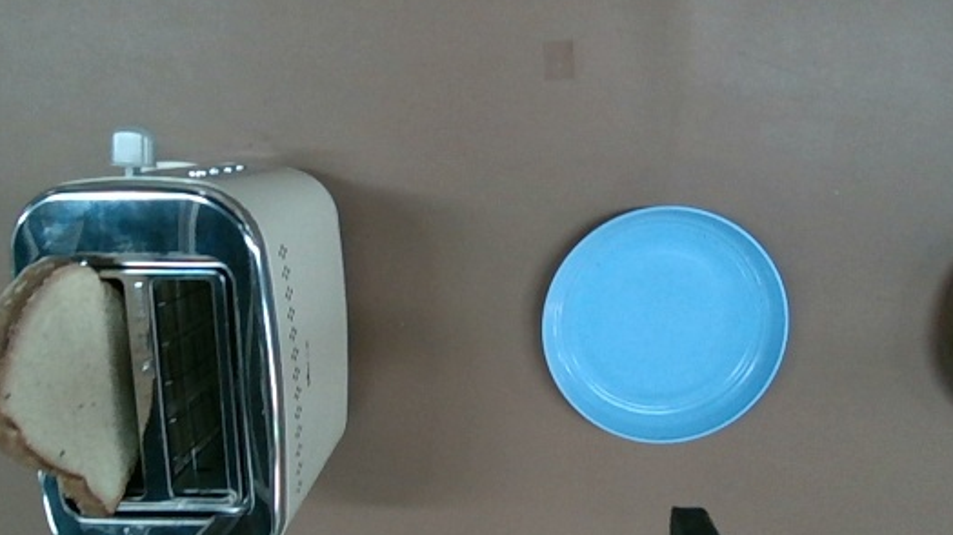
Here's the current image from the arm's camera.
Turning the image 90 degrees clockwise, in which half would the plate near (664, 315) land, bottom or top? Bottom
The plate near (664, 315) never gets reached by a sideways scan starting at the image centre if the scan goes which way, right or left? Left
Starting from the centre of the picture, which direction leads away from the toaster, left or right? Right
